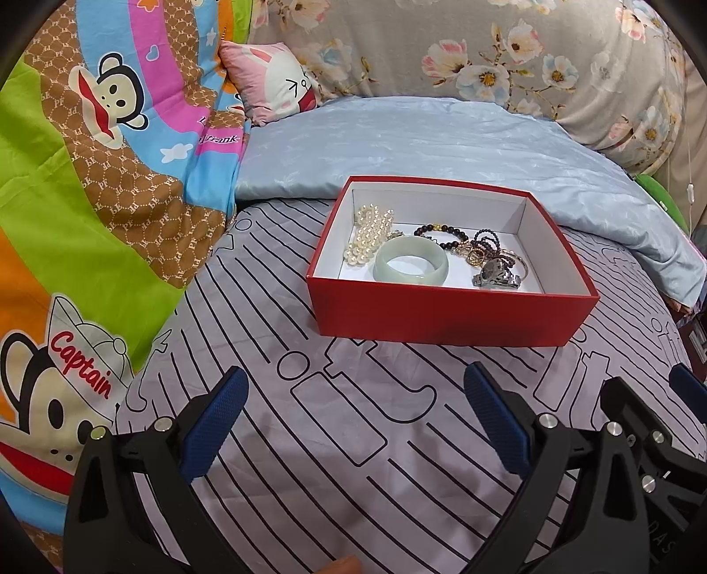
distance camera to the spot at 465,335 (centimeters)	19.6
the spot at 469,231 z distance from camera (centimeters)	32.2
the spot at 446,152 depth value (centimeters)	45.0
the spot at 477,108 depth (centimeters)	77.9
nearer to lens (the spot at 563,390 / the spot at 539,282)	spot at 563,390
